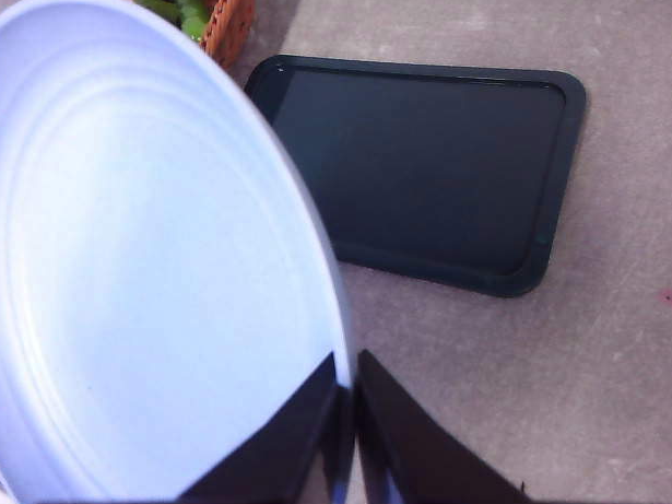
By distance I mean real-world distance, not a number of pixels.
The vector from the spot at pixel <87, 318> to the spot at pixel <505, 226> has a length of 0.243 m.
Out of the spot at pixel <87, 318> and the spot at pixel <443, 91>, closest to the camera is the spot at pixel <87, 318>.
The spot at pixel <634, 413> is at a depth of 0.260 m.
